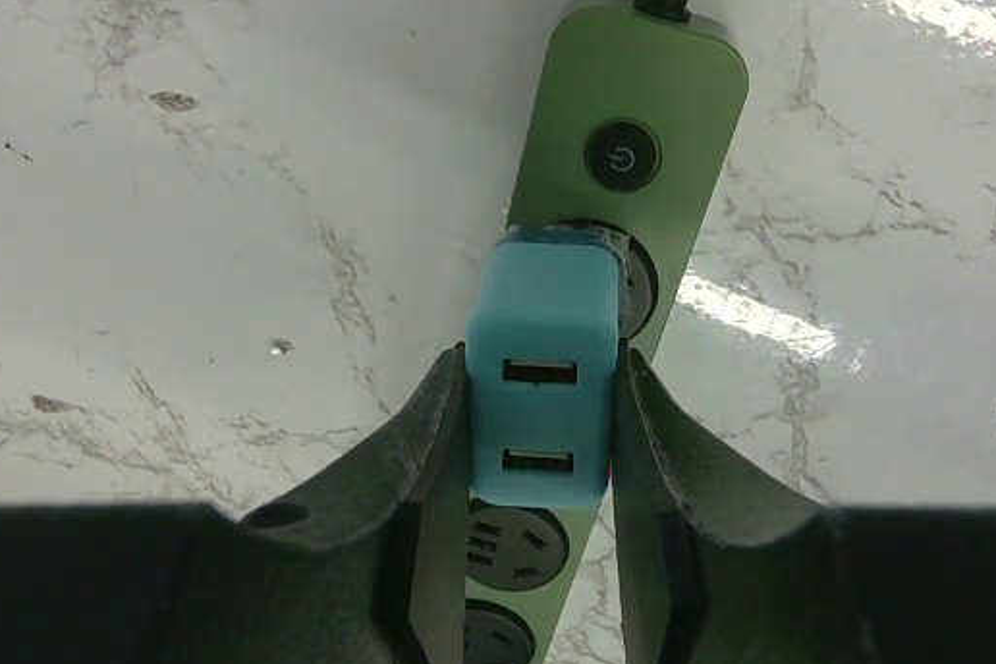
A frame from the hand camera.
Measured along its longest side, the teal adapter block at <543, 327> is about 53 millimeters.
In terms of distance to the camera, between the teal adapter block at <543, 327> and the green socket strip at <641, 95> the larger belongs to the green socket strip.
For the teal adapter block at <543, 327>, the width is 25 millimeters.
